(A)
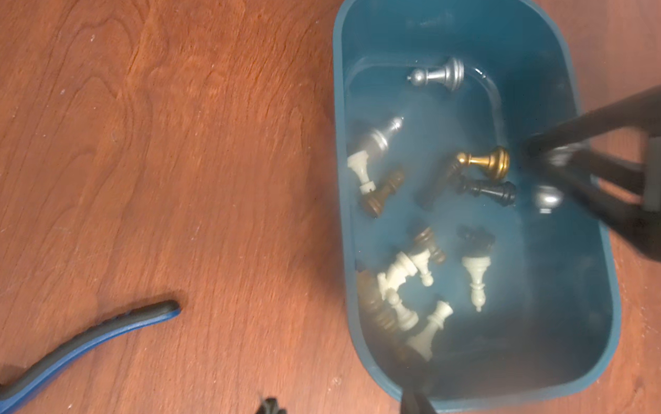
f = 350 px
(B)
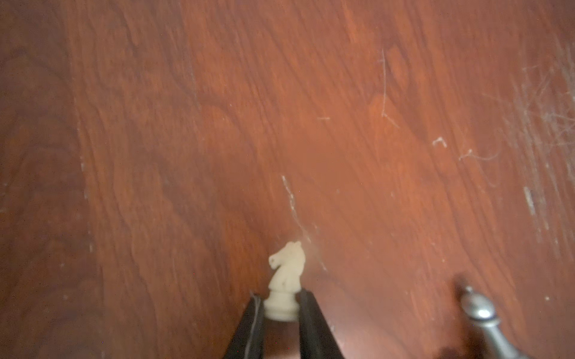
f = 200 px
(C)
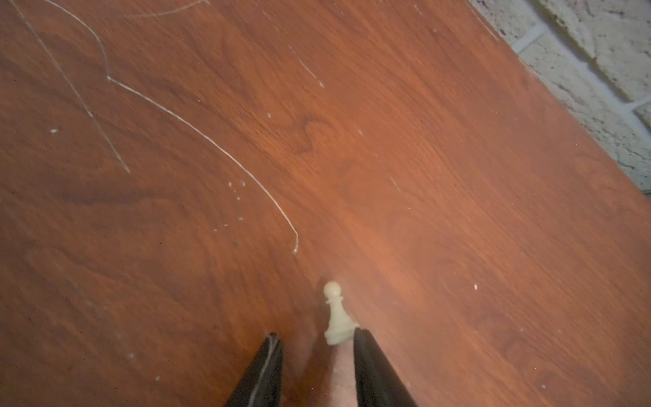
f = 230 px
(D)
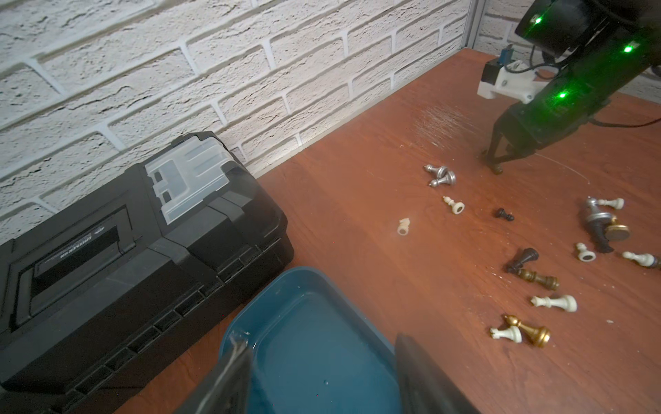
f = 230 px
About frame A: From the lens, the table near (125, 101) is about 25.6 centimeters away.
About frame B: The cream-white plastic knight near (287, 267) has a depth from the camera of 9.9 centimeters.
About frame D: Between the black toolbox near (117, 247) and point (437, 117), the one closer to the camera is the black toolbox near (117, 247).
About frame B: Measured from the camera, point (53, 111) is 10.3 centimeters away.
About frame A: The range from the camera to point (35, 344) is 21.9 centimeters.
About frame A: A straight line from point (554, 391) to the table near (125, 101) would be 32.1 centimeters long.
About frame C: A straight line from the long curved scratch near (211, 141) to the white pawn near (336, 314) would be 9.7 centimeters long.
